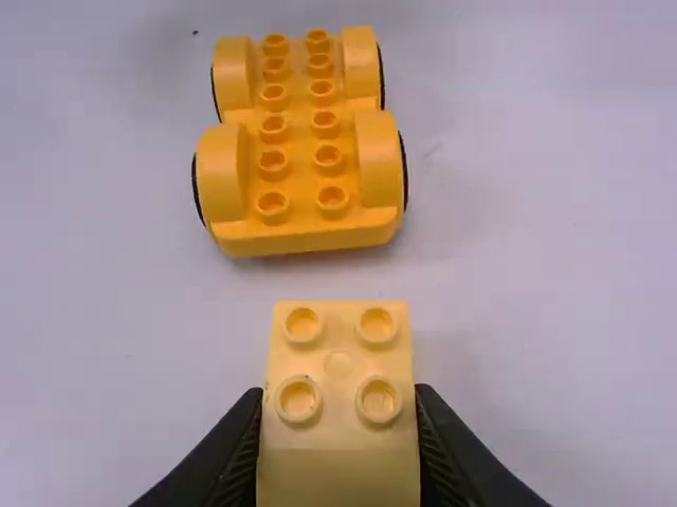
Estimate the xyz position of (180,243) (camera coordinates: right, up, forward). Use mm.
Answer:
(-53, 5, 137)

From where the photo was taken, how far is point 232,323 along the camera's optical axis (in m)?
0.120

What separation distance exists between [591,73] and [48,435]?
0.751 ft

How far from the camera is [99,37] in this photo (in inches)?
8.31

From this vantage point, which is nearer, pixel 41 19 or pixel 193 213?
pixel 193 213

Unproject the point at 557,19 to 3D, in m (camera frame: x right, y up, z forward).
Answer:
(0.104, 0.114, 0.196)

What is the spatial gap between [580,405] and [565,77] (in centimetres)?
13.7

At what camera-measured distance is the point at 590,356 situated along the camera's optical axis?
0.109 metres

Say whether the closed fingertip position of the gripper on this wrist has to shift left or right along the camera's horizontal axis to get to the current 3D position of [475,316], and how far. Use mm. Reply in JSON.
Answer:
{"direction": "right", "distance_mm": 37}

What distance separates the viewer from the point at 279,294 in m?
0.124

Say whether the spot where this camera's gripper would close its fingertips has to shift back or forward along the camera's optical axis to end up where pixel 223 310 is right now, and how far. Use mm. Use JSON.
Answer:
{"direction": "forward", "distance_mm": 27}

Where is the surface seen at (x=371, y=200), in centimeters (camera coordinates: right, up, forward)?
(0.9, 1.6, 11.3)

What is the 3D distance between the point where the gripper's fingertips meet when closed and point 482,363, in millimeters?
40

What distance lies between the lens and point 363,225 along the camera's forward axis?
0.112 meters

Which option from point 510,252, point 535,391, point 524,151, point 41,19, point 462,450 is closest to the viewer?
point 462,450

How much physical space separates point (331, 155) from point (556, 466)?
100mm

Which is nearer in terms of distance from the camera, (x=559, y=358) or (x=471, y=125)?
(x=559, y=358)

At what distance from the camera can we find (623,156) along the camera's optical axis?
14.6 centimetres

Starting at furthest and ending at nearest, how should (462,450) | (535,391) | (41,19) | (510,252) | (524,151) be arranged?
1. (41,19)
2. (524,151)
3. (510,252)
4. (535,391)
5. (462,450)

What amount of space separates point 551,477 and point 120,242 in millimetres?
142

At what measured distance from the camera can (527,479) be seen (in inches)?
3.71

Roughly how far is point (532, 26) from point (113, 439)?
0.233 meters

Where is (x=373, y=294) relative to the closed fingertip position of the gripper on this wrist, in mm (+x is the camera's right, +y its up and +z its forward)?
(9, 24, 27)

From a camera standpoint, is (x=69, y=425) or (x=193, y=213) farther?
(x=193, y=213)

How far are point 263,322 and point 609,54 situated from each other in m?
0.186

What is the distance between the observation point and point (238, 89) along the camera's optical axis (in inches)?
5.39

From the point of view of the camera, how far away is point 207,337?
4.64 inches
